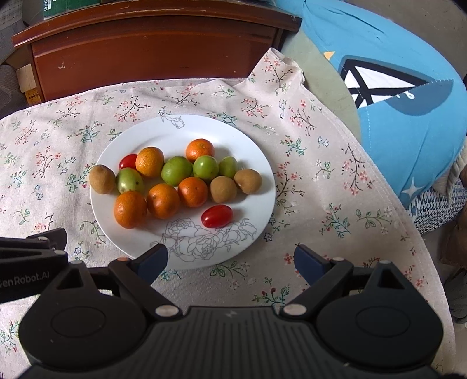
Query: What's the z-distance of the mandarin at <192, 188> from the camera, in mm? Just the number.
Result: 202
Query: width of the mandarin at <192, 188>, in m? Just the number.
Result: 0.029
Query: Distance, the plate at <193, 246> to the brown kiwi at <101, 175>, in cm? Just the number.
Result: 11.2
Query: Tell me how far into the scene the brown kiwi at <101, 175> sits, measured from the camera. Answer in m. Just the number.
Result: 0.181
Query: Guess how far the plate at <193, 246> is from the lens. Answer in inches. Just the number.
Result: 7.5
